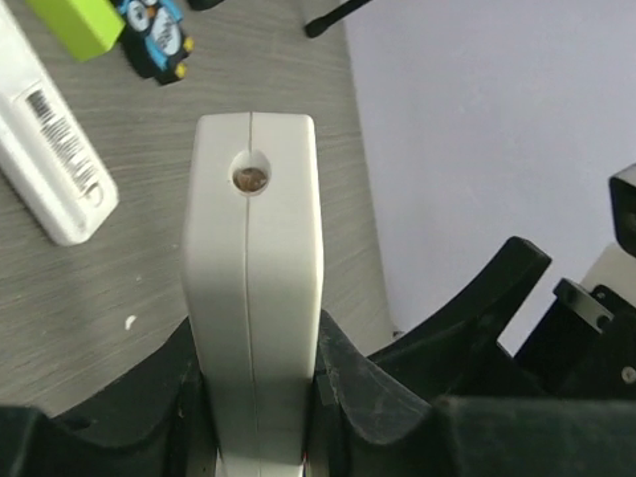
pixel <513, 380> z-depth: 26.7 centimetres
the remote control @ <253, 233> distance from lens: 8.1 centimetres
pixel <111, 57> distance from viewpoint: 34.4 centimetres
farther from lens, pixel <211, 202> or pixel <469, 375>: pixel <469, 375>
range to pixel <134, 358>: 33.3 centimetres
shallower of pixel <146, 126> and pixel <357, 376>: pixel <357, 376>
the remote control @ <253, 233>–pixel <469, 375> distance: 22.6 centimetres
